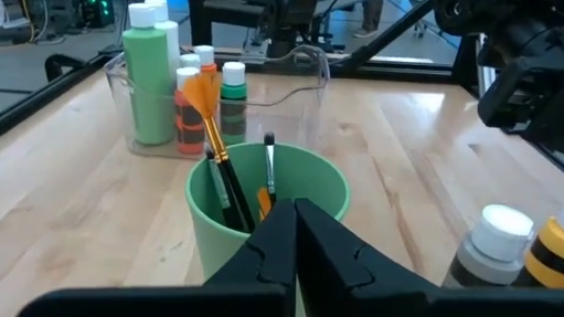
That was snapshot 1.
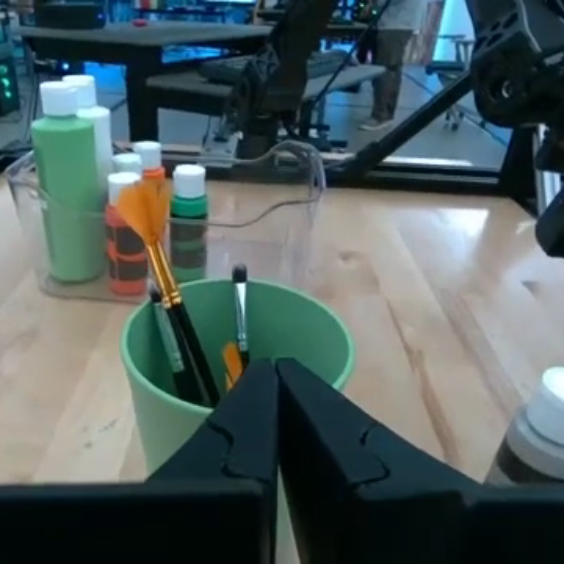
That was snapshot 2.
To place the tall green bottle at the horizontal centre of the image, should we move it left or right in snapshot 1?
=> right
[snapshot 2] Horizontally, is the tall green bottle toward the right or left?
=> left
